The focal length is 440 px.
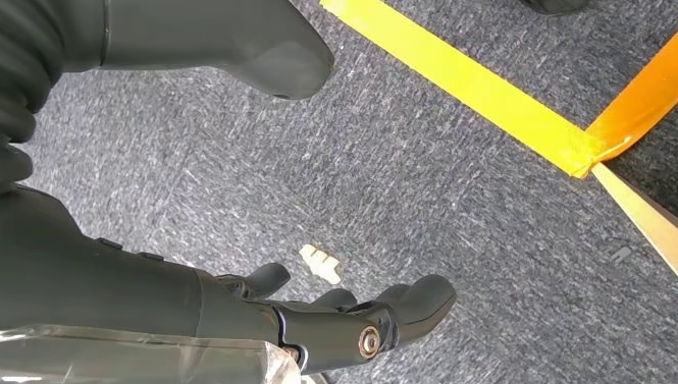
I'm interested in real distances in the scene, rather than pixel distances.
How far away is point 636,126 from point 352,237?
0.47m

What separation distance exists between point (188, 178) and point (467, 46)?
0.64 meters

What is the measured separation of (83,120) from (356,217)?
2.553 ft

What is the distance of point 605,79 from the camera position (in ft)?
1.99

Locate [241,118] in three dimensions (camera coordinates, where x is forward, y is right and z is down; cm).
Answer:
(88.4, -19.8, -14.9)

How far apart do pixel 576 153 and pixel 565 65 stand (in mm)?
127

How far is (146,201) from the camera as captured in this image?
1.04 meters

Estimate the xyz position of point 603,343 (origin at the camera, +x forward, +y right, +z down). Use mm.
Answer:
(656, 393, 226)

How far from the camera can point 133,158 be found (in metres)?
1.04

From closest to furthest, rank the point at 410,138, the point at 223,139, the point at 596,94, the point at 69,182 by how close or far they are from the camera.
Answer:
1. the point at 596,94
2. the point at 410,138
3. the point at 223,139
4. the point at 69,182

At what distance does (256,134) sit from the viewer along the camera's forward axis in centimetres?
87.4

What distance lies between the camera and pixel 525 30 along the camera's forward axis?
0.64 metres

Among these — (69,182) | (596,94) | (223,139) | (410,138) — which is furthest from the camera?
(69,182)

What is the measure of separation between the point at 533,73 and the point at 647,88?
0.14 metres

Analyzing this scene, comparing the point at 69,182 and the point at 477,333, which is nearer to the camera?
the point at 477,333

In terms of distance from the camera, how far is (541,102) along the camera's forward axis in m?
0.65

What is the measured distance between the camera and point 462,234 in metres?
0.72

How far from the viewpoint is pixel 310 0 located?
2.558 feet

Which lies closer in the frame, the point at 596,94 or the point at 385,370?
the point at 596,94

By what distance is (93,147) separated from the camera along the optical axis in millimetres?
1099

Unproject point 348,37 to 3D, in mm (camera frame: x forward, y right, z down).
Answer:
(760, 16, -270)

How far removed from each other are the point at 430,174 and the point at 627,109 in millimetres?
290
